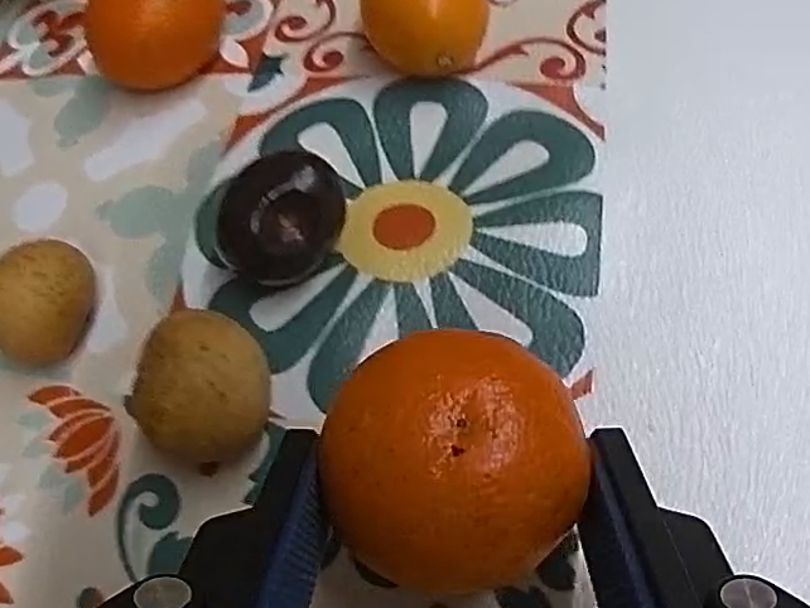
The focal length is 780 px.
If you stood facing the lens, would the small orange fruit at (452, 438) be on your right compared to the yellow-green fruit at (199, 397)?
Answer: no
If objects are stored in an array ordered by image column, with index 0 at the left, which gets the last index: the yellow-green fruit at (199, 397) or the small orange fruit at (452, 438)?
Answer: the small orange fruit
